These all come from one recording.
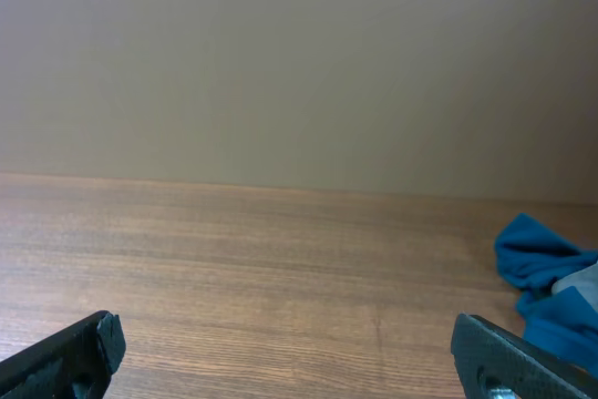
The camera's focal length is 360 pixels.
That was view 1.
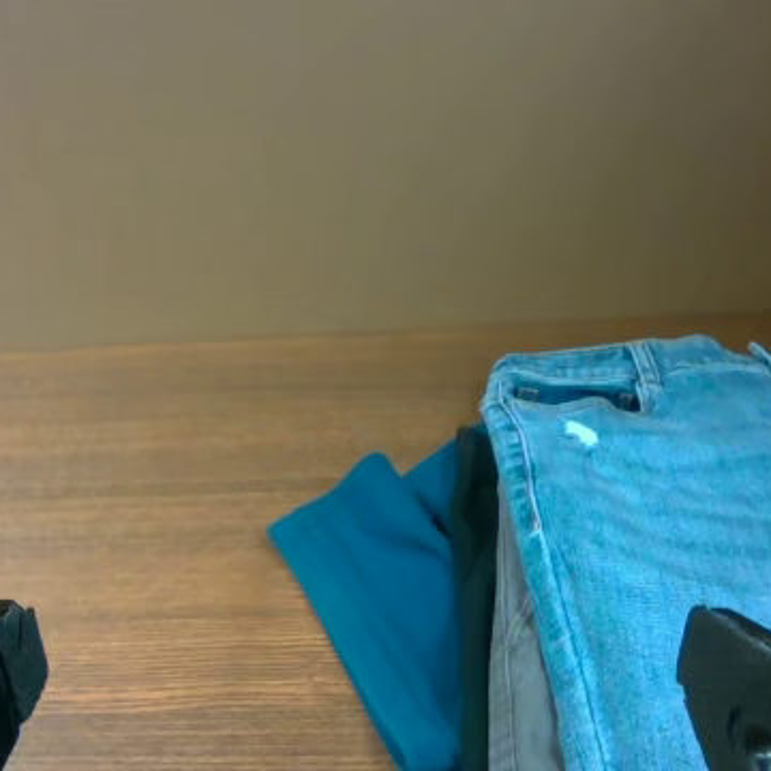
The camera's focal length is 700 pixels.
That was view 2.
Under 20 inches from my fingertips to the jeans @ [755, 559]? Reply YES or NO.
YES.

